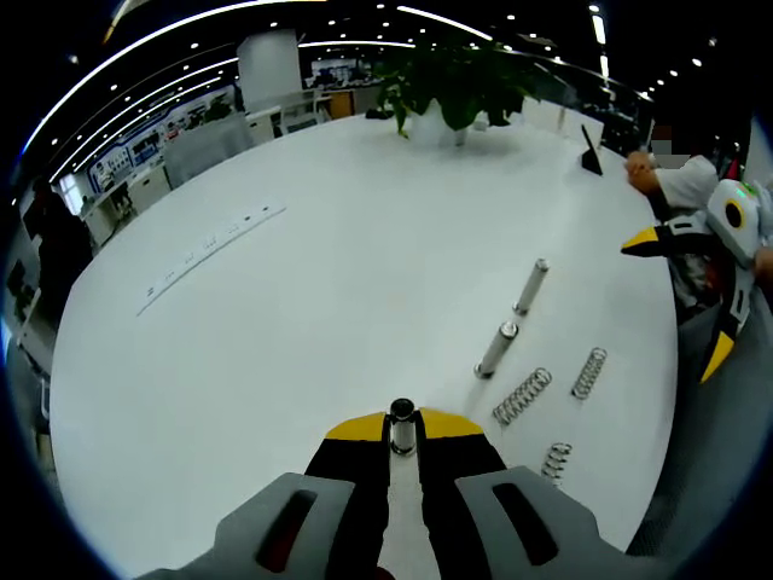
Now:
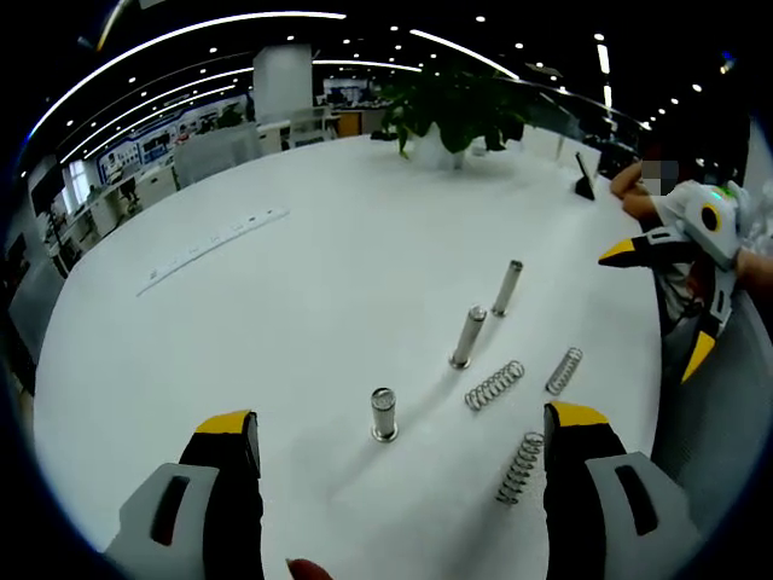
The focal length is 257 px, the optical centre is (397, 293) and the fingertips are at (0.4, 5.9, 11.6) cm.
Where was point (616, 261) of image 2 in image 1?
[638, 250]
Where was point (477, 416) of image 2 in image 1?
[506, 429]
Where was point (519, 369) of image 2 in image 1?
[546, 376]
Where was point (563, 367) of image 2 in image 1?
[588, 370]
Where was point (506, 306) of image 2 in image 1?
[529, 306]
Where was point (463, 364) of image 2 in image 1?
[489, 374]
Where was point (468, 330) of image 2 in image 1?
[497, 346]
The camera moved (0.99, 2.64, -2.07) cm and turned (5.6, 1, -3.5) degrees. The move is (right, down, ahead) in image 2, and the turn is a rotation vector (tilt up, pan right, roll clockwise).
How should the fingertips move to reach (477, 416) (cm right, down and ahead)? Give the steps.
Match in image 1: (506, 429)
Lens distortion: too large to triangulate
Depth by eye ≈ 16.4 cm
Right of the camera ≈ 5.8 cm
Down from the camera ≈ 8.8 cm
From the fingertips = (right, down, depth) - fingertips = (5.8, 8.8, 16.4) - (0.4, 5.9, 11.6) = (5.4, 2.9, 4.8) cm
Between the fingers? no
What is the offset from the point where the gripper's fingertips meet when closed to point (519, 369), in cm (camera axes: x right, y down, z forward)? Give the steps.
Match in image 1: (546, 376)
Lens distortion: too large to triangulate
Depth by eye ≈ 18.7 cm
Right of the camera ≈ 10.1 cm
Down from the camera ≈ 6.2 cm
From the fingertips = (right, down, depth) - fingertips = (10.1, 6.2, 18.7) - (0.4, 5.9, 11.6) = (9.7, 0.3, 7.1) cm
Between the fingers? no
